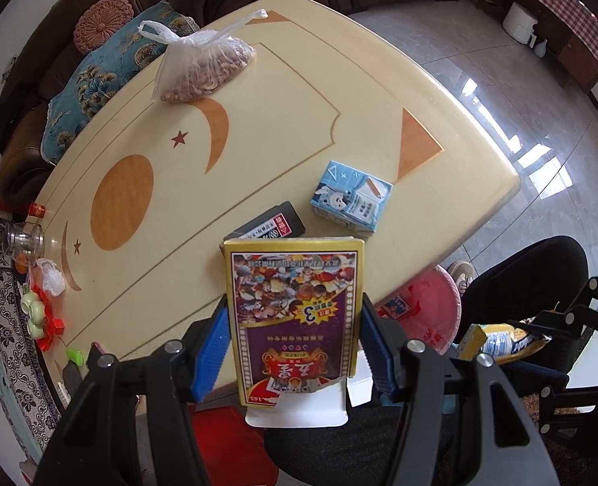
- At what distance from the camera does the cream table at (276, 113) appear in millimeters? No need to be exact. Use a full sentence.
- From the viewpoint of this photo, the cream table at (276, 113) is 365 mm away.
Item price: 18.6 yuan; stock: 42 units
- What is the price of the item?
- The item's price is 18.6 yuan.
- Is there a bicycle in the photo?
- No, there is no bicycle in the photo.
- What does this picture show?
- A gripper holds a colourful printed box by a cream table with a plastic bag, a small blue box and other items on it, in a room with a tiled floor.
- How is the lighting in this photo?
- Bright, with glare on the floor
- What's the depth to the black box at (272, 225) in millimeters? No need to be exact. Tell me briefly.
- The black box at (272, 225) sits 308 mm from the camera.
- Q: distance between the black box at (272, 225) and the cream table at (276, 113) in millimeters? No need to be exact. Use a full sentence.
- A straight line from the black box at (272, 225) to the cream table at (276, 113) would be 199 mm long.
